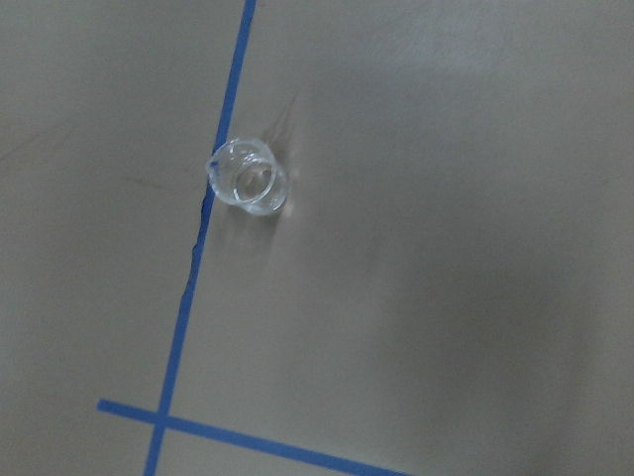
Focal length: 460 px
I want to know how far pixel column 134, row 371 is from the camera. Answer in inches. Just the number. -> 15.2
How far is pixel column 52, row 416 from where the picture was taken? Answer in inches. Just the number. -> 15.5
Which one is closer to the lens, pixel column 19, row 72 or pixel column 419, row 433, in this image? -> pixel column 419, row 433
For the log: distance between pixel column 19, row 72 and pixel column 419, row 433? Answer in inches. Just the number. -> 18.9
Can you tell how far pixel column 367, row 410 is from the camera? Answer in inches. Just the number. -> 14.1
